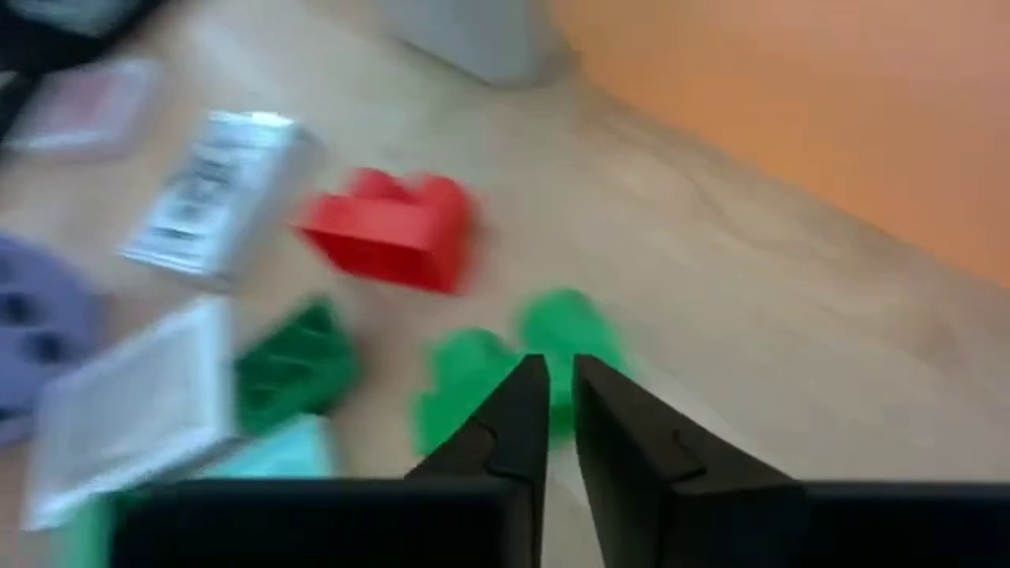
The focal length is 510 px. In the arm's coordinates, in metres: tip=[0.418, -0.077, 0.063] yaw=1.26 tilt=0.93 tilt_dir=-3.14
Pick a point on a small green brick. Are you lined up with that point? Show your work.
Small green brick: pixel (300, 368)
Spot straight below the gripper: (615, 433)
Error right in the image: about -0.105 m
Error up in the image: about 0.025 m
Image right, in the arm's axes = (cos(yaw), sin(yaw)) = (cos(1.26), sin(1.26)) = (0.306, 0.952)
Image up, in the arm's axes = (-sin(yaw), cos(yaw)) = (-0.952, 0.306)
Move = error right * image right + error up * image up = -0.105 * (0.306, 0.952) + 0.025 * (-0.952, 0.306) = (-0.056, -0.092) m
New position = tip + move = (0.418, -0.077) + (-0.056, -0.092) = (0.362, -0.169) m
Length of the move = sqrt((-0.056)^2 + (-0.092)^2) = 0.108 m
Lined up (within 0.02 m)? 0.108 >= 0.02, so no
